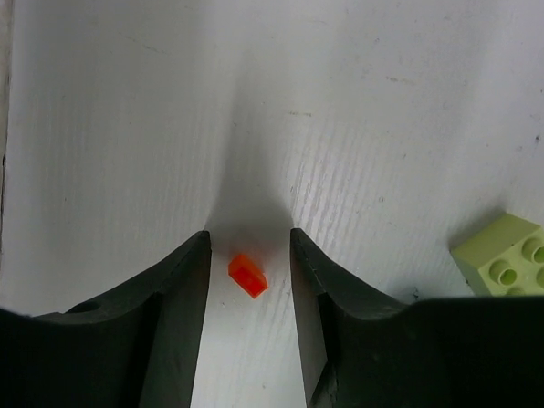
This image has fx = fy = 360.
left or right for the light green brick
Reply in plain English.

For the light green brick, it's right.

i need the depth for the light green brick
Answer in mm. Reply in plain English.

Close to 147 mm.

